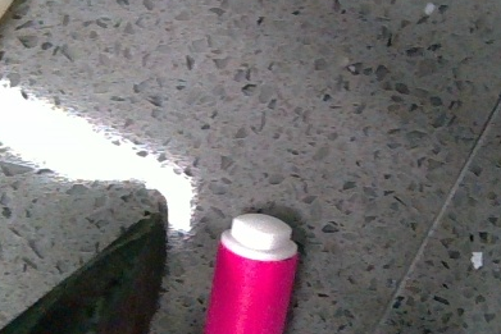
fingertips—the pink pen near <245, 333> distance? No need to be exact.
2 cm.
